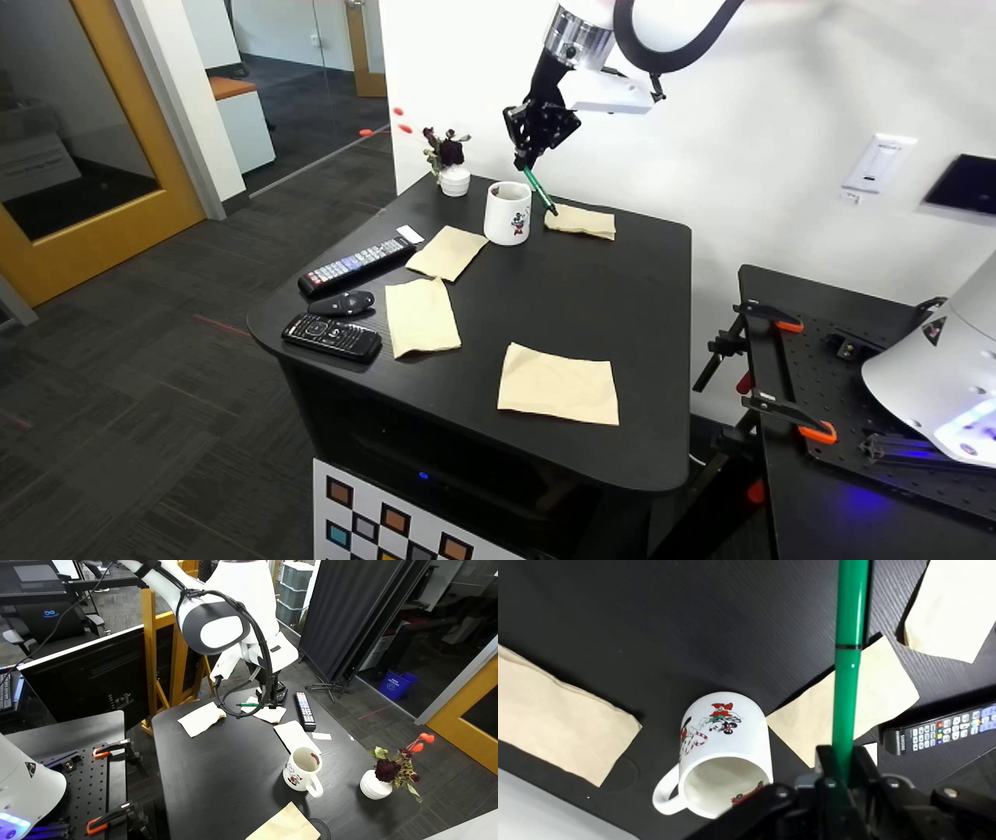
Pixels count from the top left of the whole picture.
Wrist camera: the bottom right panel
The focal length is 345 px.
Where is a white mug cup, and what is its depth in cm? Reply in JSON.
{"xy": [727, 741], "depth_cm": 31.5}
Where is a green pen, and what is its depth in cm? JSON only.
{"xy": [848, 666], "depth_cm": 14.2}
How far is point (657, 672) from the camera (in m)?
0.358
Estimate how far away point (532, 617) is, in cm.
30.9
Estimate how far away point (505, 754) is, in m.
0.393
